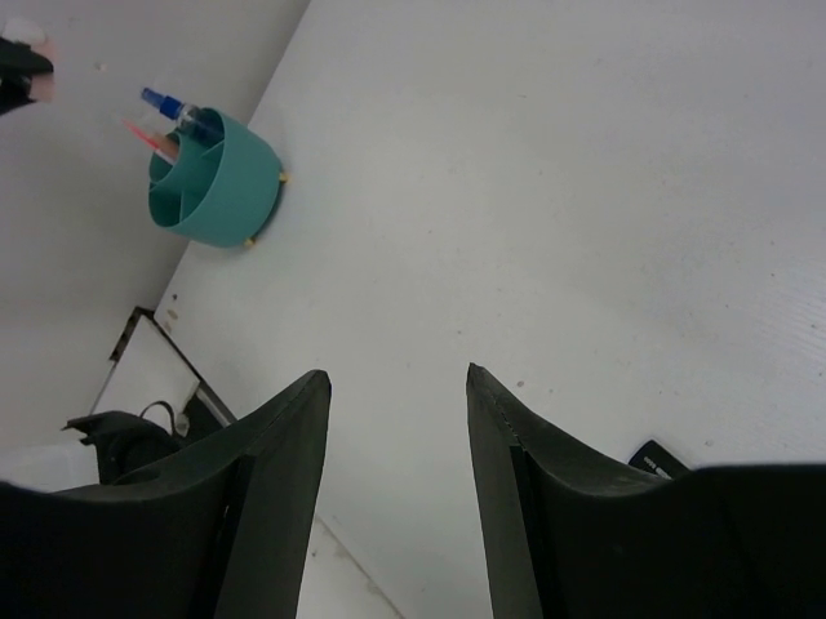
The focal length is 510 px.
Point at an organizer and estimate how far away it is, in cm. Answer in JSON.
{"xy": [221, 181], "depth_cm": 52.9}
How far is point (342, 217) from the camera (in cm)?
54.3
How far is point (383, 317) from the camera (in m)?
0.479
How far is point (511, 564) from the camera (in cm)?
8.1
